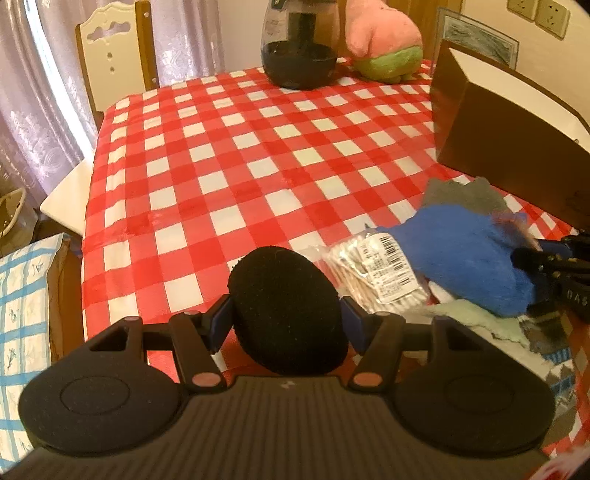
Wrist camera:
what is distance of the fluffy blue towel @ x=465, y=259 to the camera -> 18.4 cm.
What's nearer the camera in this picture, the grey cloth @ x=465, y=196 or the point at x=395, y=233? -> The point at x=395, y=233.
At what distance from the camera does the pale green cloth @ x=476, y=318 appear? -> 15.4 cm.
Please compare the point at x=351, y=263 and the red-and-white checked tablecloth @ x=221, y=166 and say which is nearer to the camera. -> The point at x=351, y=263.
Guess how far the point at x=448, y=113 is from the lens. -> 27.9 cm.
